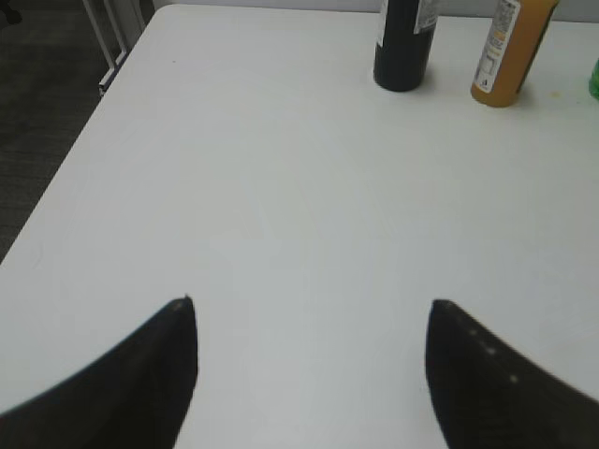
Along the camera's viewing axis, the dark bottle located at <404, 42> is 48cm out.
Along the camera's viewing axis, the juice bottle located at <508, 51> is 46cm out.
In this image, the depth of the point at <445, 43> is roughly 60cm.
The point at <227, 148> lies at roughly 47cm from the camera.
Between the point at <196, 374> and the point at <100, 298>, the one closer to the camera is the point at <196, 374>.
